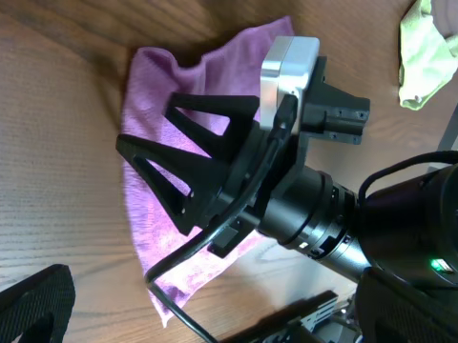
Sideways and up-down adjustment to point the claw at the purple cloth located at (224, 75) in mm? Tell me briefly.

I'd say 13 mm right and 22 mm up.

remaining end effector advance to the purple cloth located at (224, 75) in mm? Tell me briefly.

252 mm.

